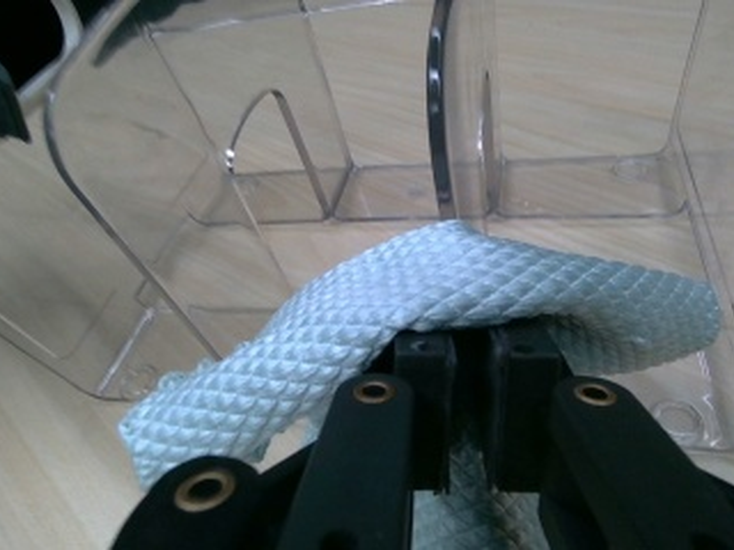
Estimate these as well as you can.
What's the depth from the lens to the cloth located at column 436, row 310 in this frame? About 3.2 inches
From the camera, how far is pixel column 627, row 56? About 11.5 inches
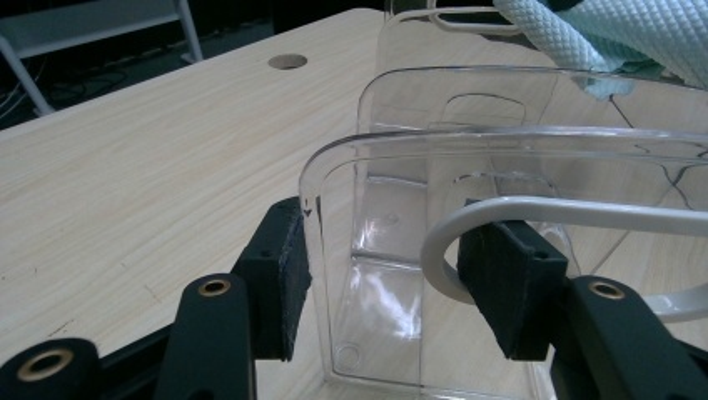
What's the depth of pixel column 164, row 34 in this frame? About 84.4 inches
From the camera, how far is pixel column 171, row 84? About 16.3 inches
